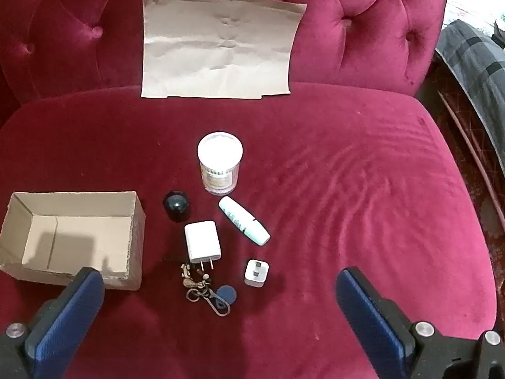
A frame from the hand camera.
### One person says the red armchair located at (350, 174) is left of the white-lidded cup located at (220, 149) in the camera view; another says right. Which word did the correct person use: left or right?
Right

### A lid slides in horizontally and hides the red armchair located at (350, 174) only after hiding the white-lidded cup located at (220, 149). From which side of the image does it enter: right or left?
Left

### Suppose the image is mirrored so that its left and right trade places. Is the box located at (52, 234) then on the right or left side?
Right

